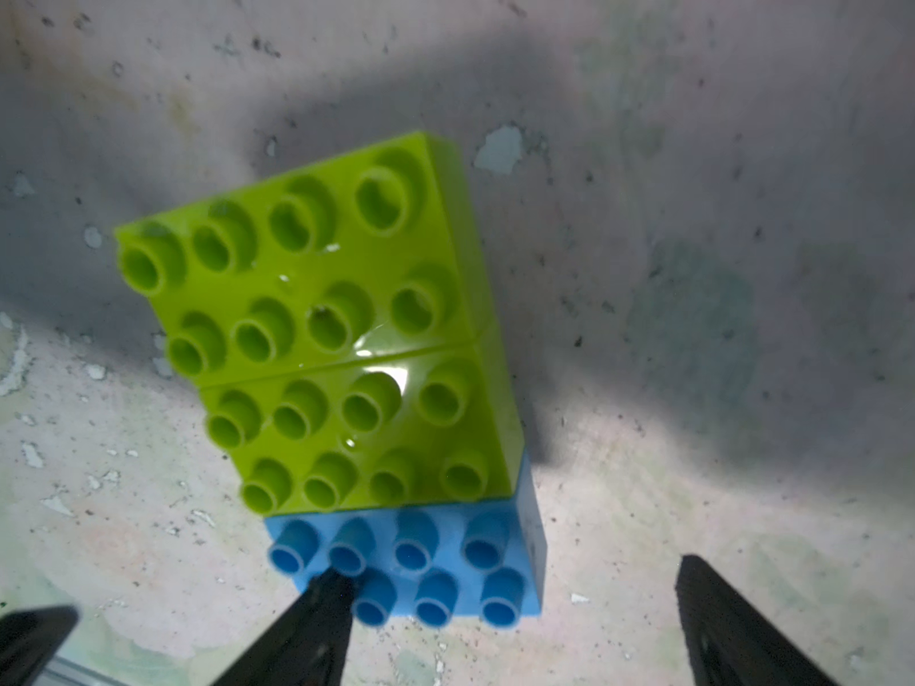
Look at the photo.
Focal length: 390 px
**Question:** Where does the lime brick at x=323, y=267 sit, left or right, with respect to the gripper?
**Answer:** left

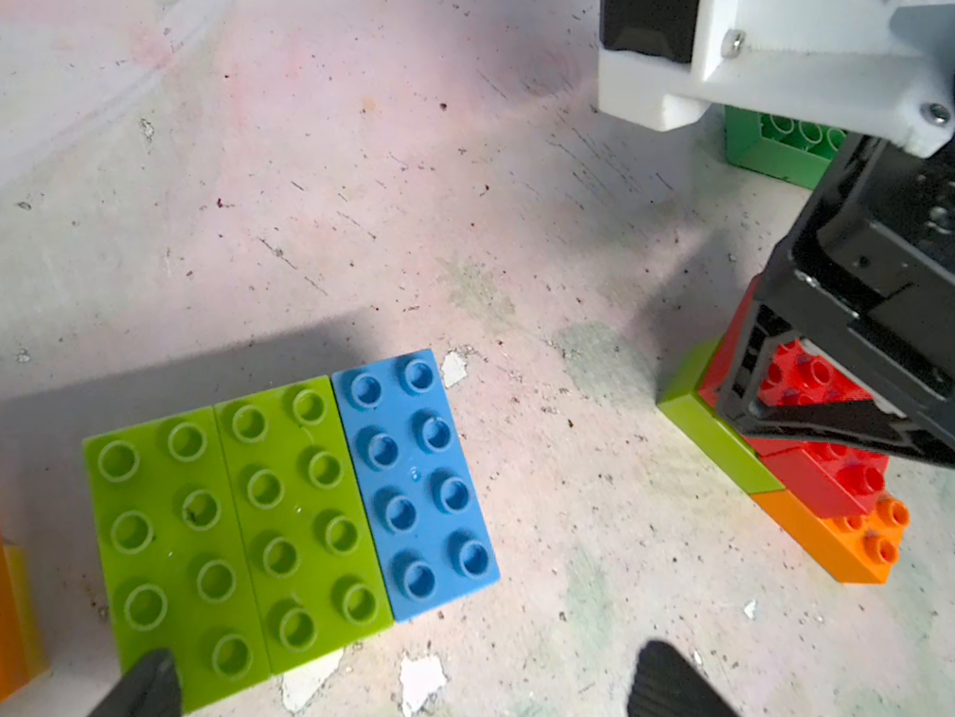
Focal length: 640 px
**Question:** Where does the green brick at x=317, y=577 sit, left or right, with respect to the gripper?
**Answer:** left

